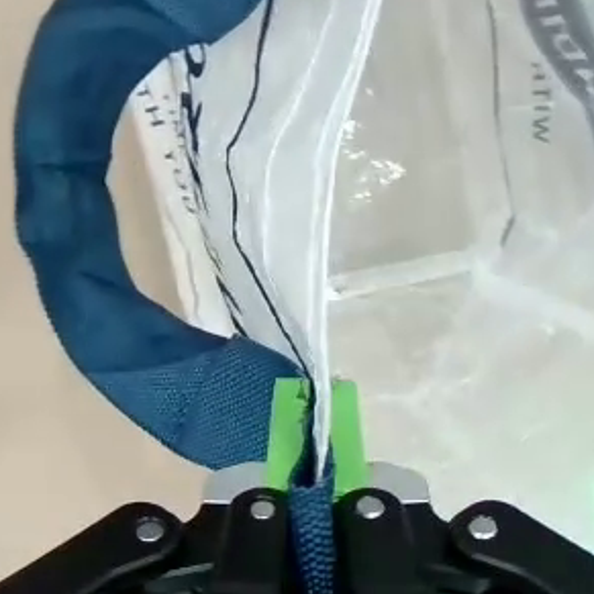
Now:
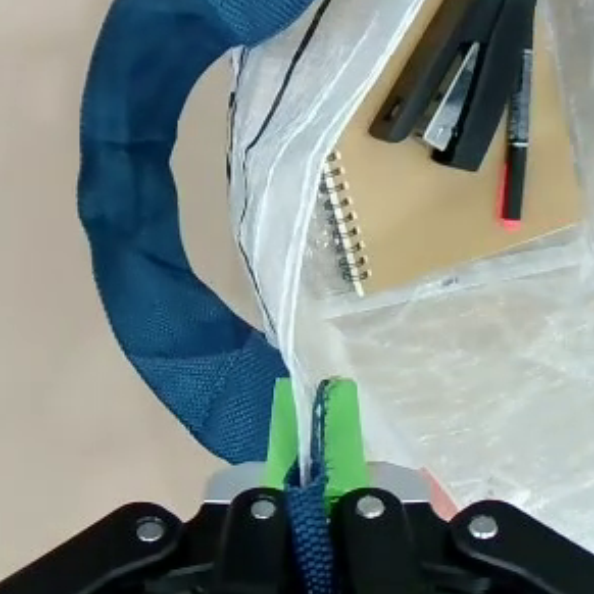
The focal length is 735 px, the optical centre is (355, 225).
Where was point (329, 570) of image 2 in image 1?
on the gripper
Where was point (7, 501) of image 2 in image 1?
out of view
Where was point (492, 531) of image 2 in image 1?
on the gripper
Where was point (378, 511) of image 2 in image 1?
on the gripper
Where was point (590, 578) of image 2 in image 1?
on the gripper
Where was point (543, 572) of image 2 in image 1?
on the gripper
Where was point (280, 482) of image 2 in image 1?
on the gripper
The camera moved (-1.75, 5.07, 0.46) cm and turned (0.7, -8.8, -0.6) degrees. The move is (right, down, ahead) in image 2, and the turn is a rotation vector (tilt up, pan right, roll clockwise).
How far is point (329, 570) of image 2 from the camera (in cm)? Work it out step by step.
Match in image 1: it moves with the camera, so can't triangulate
Estimated depth ≈ 10.2 cm
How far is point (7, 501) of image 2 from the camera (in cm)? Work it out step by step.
Match in image 1: out of view, so can't triangulate
Estimated depth ≈ 38.0 cm
